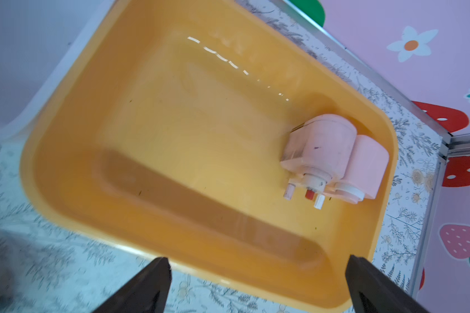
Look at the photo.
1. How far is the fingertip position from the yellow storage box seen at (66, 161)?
~0.200m
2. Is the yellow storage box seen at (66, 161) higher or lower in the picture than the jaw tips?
higher
